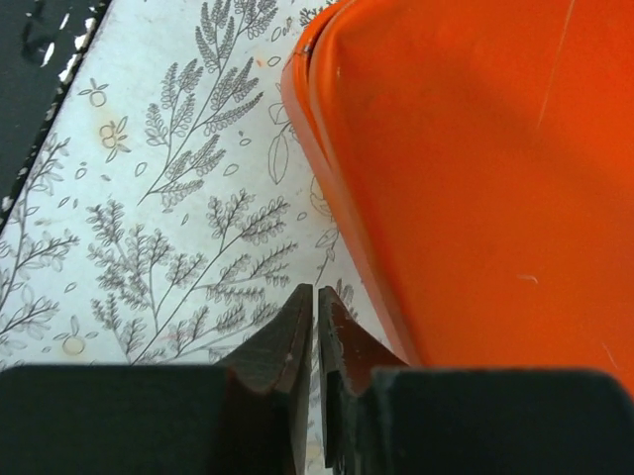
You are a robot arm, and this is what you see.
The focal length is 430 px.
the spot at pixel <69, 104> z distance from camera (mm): 168
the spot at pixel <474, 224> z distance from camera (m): 0.135
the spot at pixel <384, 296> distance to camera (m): 0.140
